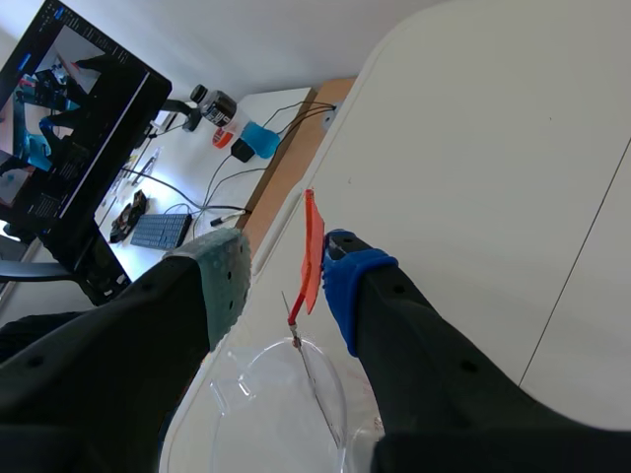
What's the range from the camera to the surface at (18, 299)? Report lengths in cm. 272.0
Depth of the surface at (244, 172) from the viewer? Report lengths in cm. 100.8
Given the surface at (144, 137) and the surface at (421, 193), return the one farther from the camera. surface at (144, 137)
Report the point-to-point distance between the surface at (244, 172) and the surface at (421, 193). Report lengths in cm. 77.1
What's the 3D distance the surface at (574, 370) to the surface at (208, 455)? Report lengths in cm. 29.4
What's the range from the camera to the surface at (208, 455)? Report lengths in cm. 33.2
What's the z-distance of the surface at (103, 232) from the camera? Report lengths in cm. 170.2
